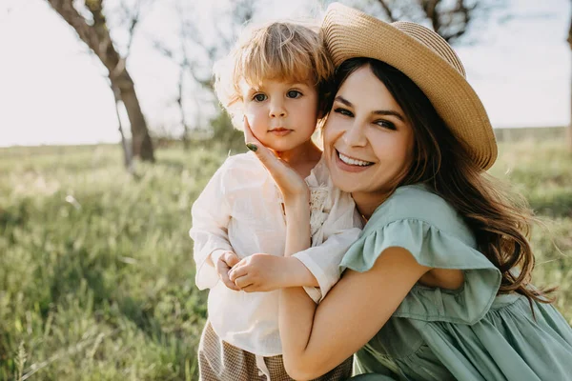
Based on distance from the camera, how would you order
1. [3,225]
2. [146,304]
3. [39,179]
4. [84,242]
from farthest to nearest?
1. [39,179]
2. [3,225]
3. [84,242]
4. [146,304]

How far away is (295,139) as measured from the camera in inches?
80.7

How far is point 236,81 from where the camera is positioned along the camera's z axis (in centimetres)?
214

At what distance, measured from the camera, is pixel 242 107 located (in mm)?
2256

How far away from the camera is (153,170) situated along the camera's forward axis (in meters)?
8.07

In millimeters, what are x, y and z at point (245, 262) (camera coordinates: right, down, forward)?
(-135, 240, 1729)

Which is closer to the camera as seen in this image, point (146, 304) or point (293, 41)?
point (293, 41)

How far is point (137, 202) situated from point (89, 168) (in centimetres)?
494

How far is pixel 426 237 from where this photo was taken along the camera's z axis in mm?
1712

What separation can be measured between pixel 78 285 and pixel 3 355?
93cm

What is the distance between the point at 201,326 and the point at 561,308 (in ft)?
7.33

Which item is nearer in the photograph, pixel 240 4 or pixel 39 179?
pixel 39 179

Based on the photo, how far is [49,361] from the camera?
265 centimetres

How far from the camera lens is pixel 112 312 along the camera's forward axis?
3398 mm

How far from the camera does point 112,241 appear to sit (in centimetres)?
431

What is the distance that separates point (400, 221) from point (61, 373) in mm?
1971

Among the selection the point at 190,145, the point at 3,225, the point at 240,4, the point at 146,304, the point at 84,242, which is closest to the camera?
the point at 146,304

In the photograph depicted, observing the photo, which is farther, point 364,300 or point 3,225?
point 3,225

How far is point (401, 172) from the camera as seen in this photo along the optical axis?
203cm

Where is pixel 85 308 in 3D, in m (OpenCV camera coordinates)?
(-1.34, 0.79, 3.47)

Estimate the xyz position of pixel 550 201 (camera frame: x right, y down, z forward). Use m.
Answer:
(3.29, 0.14, 6.45)

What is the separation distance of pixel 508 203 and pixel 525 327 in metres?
0.49

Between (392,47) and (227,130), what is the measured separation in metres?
9.88
